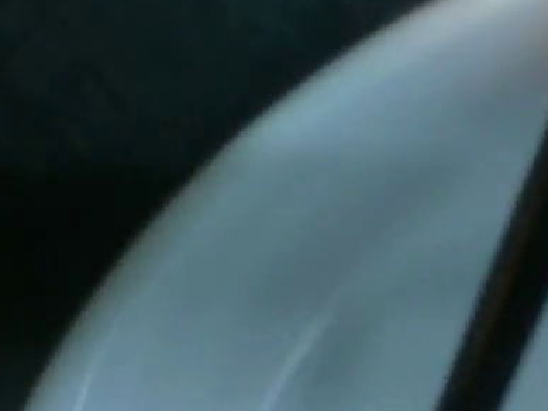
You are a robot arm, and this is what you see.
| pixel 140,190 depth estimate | 15.4cm |
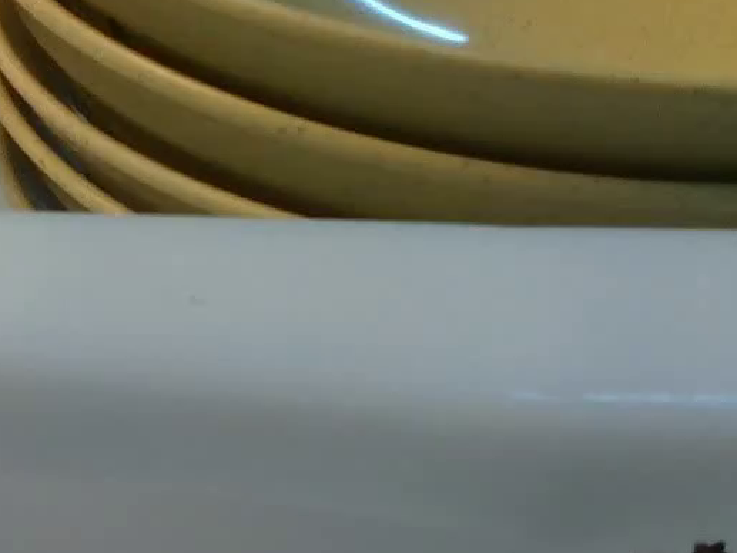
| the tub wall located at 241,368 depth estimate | 11.7cm |
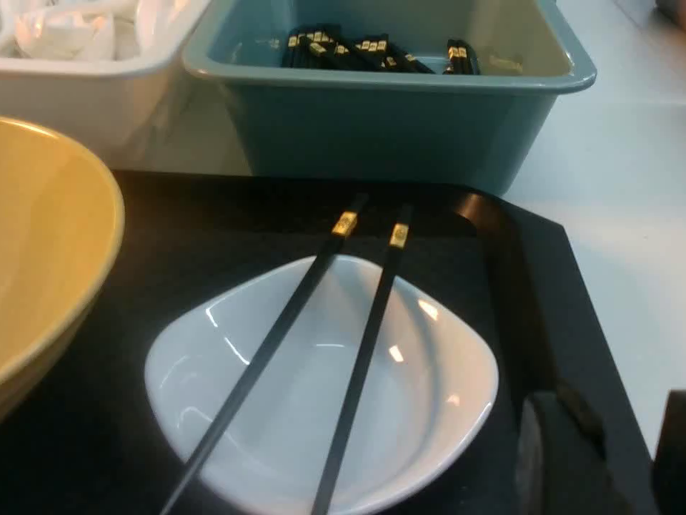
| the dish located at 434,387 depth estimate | 28.2cm |
